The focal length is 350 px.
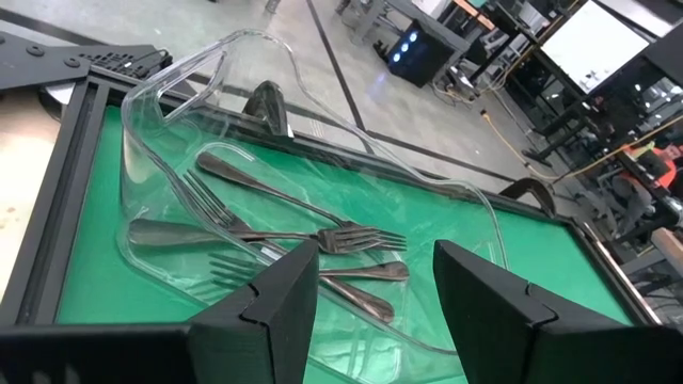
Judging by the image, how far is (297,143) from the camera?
360 mm

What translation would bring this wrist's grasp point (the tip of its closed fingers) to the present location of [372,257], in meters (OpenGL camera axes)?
(0.017, -0.042, -0.227)

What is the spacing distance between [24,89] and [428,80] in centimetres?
361.6

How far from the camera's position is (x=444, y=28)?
3293 millimetres

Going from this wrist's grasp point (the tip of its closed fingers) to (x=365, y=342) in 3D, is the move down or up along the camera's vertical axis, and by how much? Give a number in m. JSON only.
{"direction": "down", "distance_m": 0.096}

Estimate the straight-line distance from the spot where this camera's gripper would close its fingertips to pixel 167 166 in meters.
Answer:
0.095

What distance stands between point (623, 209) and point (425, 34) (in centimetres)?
277.2

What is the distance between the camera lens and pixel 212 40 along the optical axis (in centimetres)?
199.7

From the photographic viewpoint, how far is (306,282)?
0.085m

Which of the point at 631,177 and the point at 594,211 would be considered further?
the point at 594,211

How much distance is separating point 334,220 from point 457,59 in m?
3.570

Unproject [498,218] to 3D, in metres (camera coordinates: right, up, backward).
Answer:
(0.256, -0.038, -0.572)

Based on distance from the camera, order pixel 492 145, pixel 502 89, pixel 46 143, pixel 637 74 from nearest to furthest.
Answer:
1. pixel 46 143
2. pixel 492 145
3. pixel 637 74
4. pixel 502 89

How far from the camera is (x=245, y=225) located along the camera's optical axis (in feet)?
0.898

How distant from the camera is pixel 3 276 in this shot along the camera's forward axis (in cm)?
17.4

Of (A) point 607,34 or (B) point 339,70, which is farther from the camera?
(A) point 607,34

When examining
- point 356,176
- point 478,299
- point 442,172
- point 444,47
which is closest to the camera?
point 478,299

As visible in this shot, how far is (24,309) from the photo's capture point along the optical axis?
0.159 metres

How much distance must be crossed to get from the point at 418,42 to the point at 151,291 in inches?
131.69

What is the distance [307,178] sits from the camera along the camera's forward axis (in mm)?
358

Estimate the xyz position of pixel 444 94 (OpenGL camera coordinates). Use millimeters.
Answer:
(1092, 1110, -3786)

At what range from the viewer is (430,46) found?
10.420 ft

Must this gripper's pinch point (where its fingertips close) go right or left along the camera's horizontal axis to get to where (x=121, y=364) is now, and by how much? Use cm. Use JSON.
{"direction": "left", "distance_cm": 3.4}

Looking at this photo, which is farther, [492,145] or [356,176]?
[492,145]

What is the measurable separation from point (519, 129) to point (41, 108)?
543.5 centimetres

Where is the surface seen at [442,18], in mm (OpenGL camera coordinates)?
(981, 1784, -3461)

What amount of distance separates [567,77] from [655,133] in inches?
56.06
